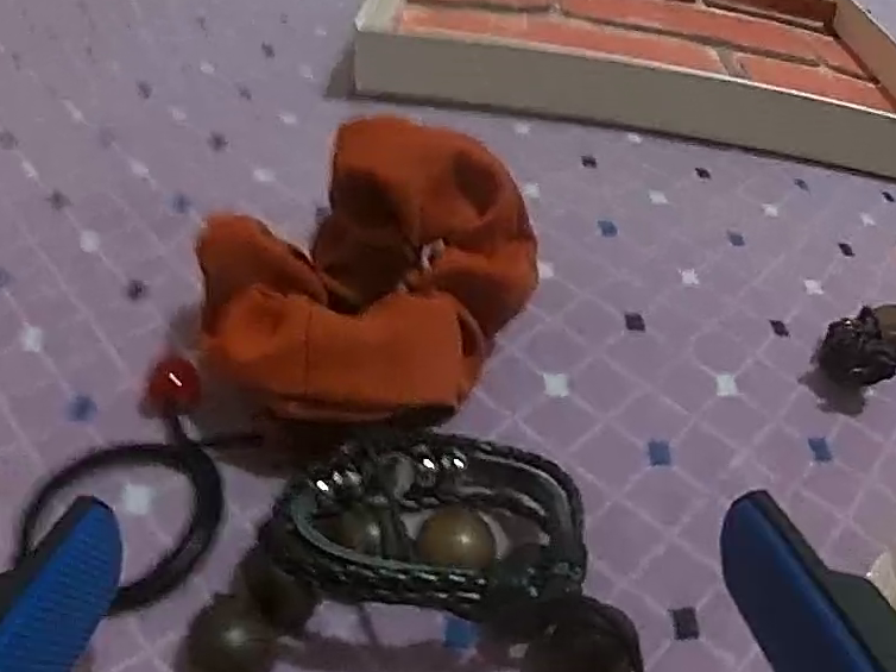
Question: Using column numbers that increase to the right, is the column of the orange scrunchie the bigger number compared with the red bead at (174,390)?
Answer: yes

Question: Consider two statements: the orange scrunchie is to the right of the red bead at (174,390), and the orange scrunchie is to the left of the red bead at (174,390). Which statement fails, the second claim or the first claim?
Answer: the second claim

